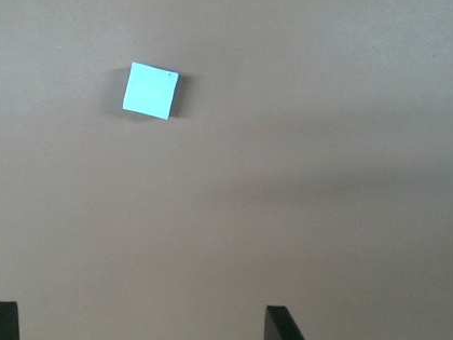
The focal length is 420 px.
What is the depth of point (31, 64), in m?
0.581
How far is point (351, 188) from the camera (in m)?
0.597
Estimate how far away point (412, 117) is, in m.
0.574
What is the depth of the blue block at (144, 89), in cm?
53.0
